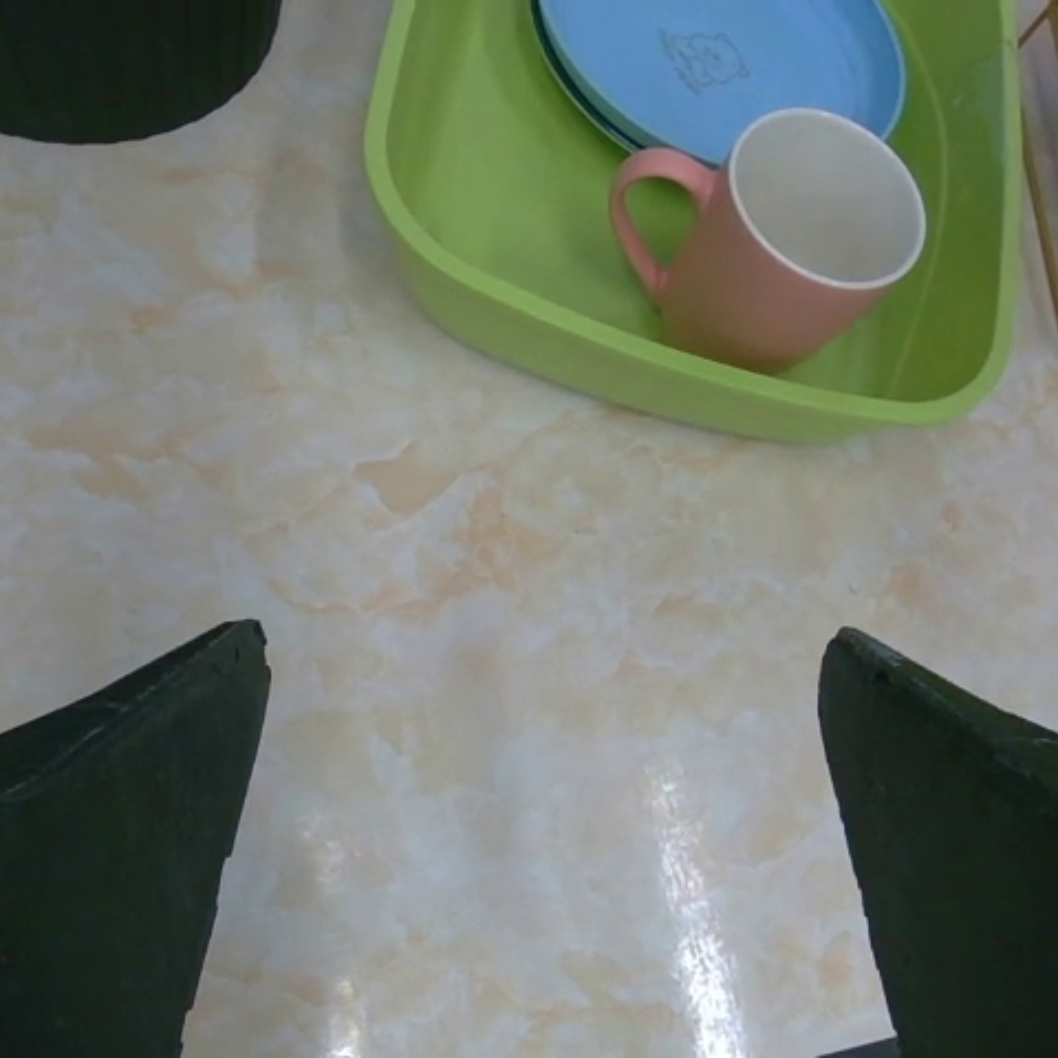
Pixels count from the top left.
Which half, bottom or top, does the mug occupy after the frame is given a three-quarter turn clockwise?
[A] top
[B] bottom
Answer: A
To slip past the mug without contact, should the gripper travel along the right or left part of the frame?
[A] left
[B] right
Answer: A
